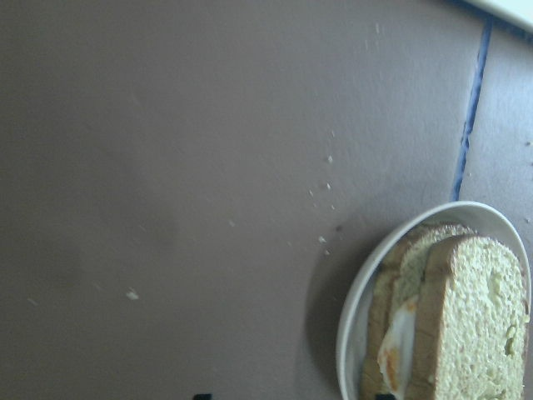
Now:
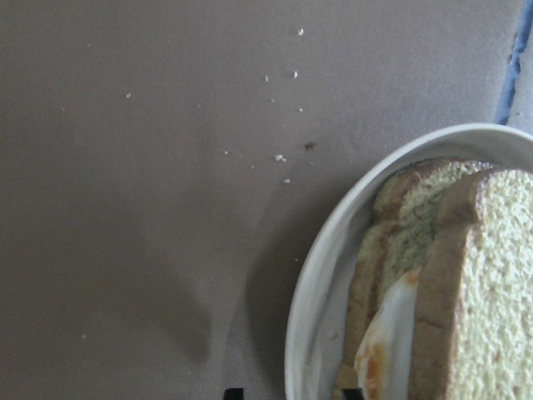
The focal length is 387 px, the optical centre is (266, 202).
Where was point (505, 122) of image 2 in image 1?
[460, 183]
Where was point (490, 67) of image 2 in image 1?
[450, 151]
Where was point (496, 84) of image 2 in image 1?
[455, 159]
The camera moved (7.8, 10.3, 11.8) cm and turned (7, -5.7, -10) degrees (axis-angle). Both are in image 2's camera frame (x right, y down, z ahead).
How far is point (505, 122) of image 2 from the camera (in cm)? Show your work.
Same point in image 1: (460, 183)
Lens distortion: small
Without the rotation = (460, 183) rotated by (-7, 5.7, 10) degrees = (508, 270)
Disparity in y = 270 − 122 = 148 px
Pixels from centre = 270 − 202 = 68 px
Depth = (focal length × move down − pixels from centre × move ahead) / disparity = (387 × 10.3 − 68 × 11.8) / 148 = (3986.1 − 802.4) / 148 = 3183.7 / 148 = 21.5 cm
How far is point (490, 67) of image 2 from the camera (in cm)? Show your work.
Same point in image 1: (450, 151)
Lens distortion: small
Without the rotation = (450, 151) rotated by (-7, 5.7, 10) degrees = (501, 235)
Disparity in y = 235 − 67 = 168 px
Pixels from centre = 235 − 202 = 33 px
Depth = (focal length × move down − pixels from centre × move ahead) / disparity = (387 × 10.3 − 33 × 11.8) / 168 = (3986.1 − 389.4) / 168 = 3596.7 / 168 = 21.4 cm
